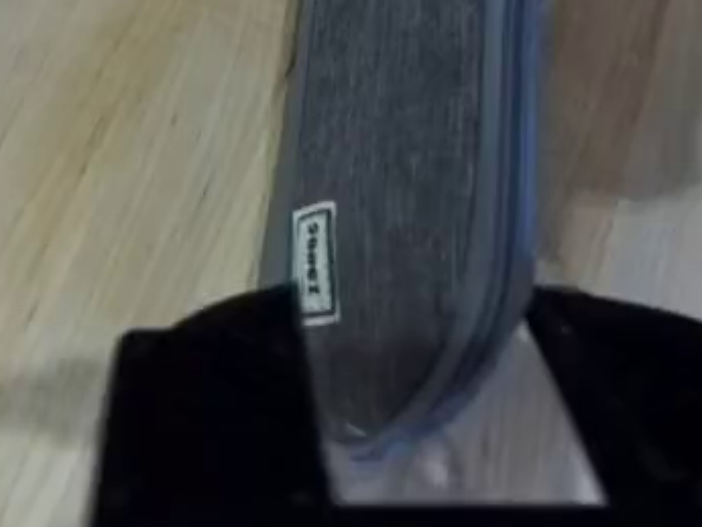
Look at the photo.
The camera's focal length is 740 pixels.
Query: Is the distance from the camera to the surface at 129,178 smaller than the distance from the camera to the surface at 416,228?
Result: No.
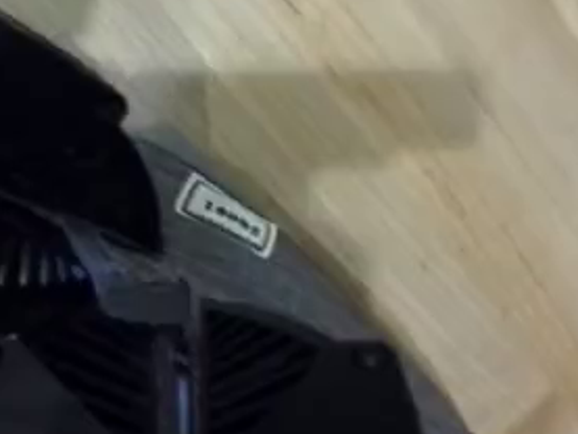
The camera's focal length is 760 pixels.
Query: Is the distance from the camera to the surface at 19,218 smaller than the distance from the camera to the surface at 220,174?
Result: Yes.
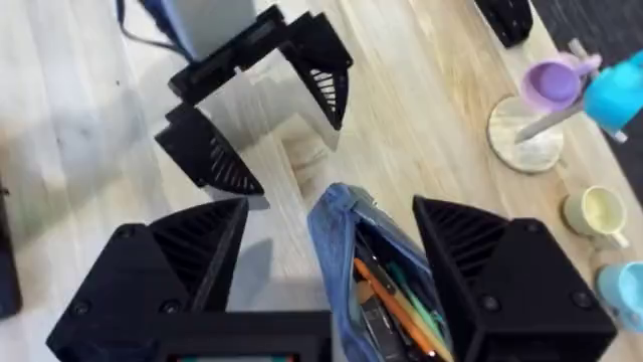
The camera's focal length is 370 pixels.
Query: Is the distance from the camera to the surface at 28,231 smaller than the distance from the camera to the surface at 552,184?
Result: Yes.
